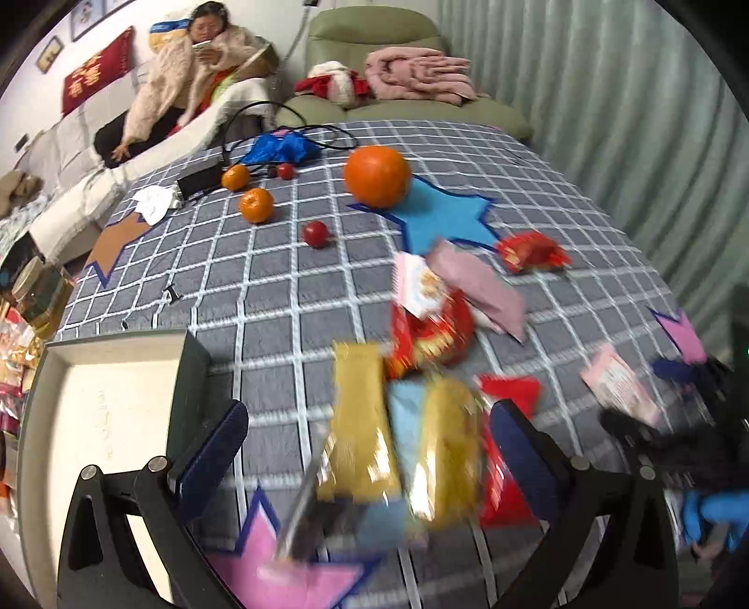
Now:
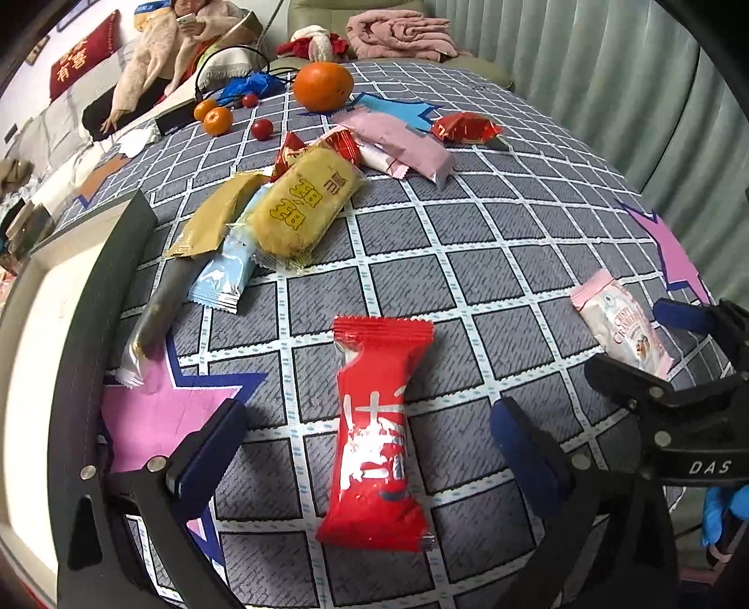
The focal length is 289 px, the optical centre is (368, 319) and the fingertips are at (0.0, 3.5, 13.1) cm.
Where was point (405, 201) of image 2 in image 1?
[489, 370]
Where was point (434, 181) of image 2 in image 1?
[519, 342]
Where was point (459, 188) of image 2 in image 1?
[532, 345]
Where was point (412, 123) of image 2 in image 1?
[477, 237]
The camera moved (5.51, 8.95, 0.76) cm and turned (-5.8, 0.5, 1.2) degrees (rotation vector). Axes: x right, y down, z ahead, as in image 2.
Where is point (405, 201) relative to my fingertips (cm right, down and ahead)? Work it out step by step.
Match in image 1: (489, 370)
Lens distortion: too large to triangulate
Depth by eye ≈ 17.1 cm
Right of the camera ≈ 2.3 cm
Down from the camera ≈ -7.5 cm
From the fingertips = (right, down, depth) - fingertips = (2.3, -7.5, 17.1) - (0.0, 3.5, 13.1) = (2.3, -11.0, 4.0) cm
Between the fingers? no
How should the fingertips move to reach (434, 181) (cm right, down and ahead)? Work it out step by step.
Match in image 1: (519, 342)
Lens distortion: too large to triangulate
Depth by eye ≈ 17.4 cm
Right of the camera ≈ 4.4 cm
Down from the camera ≈ -9.2 cm
From the fingertips = (right, down, depth) - fingertips = (4.4, -9.2, 17.4) - (0.0, 3.5, 13.1) = (4.4, -12.7, 4.3) cm
Between the fingers? no
